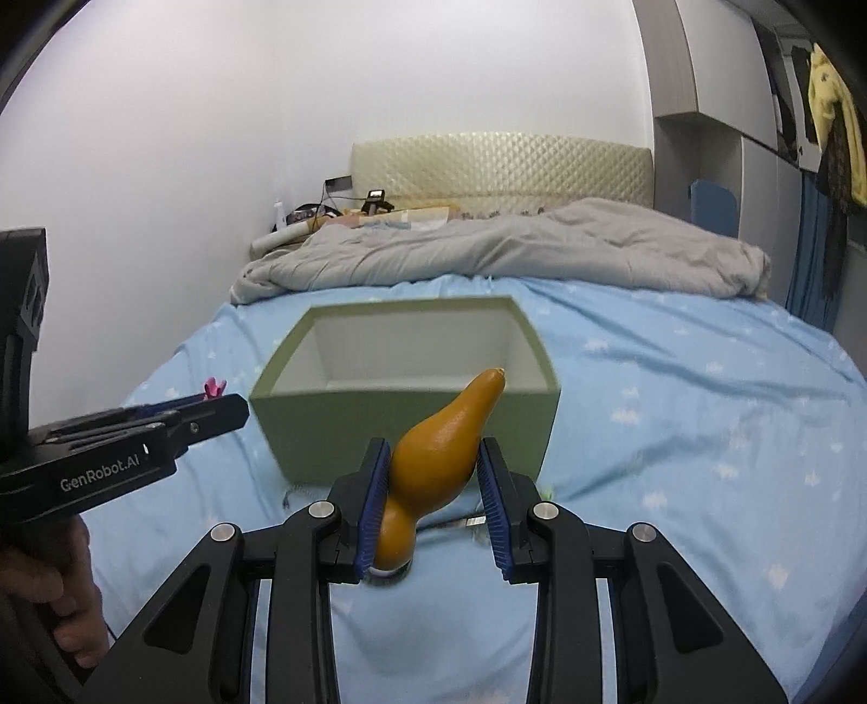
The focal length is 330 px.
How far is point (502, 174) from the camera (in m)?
1.533
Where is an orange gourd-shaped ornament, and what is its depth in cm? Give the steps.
Location: (433, 449)
Edges: (397, 443), (462, 489)
Apparent size = sqrt((462 - 397)^2 + (489 - 443)^2) = 80 px
Physical size ≈ 2.6 cm
Distance from the camera = focal length * physical size / apparent size = 330 * 2.6 / 80 = 10.7 cm
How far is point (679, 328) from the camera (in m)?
0.490
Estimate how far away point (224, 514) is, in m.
0.242
